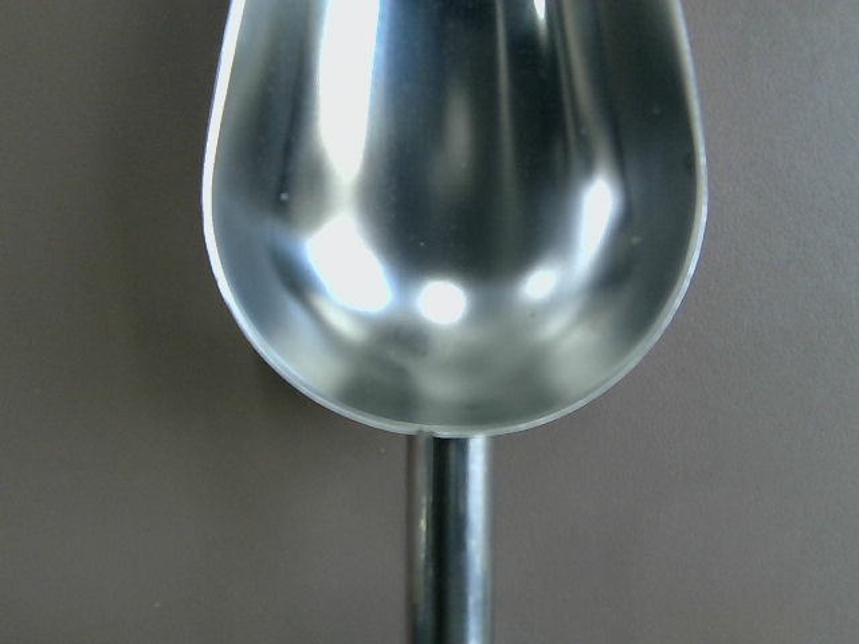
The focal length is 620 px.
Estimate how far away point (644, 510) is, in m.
0.175
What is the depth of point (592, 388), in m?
0.126
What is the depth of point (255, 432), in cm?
17.4
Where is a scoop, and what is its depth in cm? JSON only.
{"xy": [454, 188], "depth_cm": 14.7}
